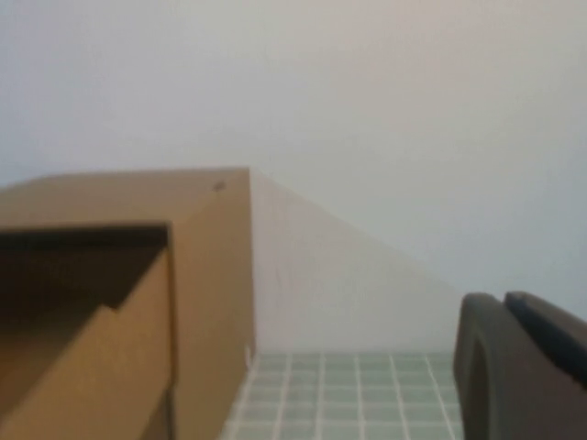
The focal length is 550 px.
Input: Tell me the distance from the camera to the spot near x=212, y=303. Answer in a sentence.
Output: The z-distance from the camera to the spot near x=212, y=303 is 562 millimetres.
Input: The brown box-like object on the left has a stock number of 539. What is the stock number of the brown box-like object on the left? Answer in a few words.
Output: Stock number 539
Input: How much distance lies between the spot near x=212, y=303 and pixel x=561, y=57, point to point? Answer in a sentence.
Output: The straight-line distance between the spot near x=212, y=303 and pixel x=561, y=57 is 516 millimetres.
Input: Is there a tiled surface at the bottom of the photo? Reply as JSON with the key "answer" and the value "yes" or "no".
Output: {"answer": "yes"}
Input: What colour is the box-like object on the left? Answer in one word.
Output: Brown
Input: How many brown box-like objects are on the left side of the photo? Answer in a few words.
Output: Just one
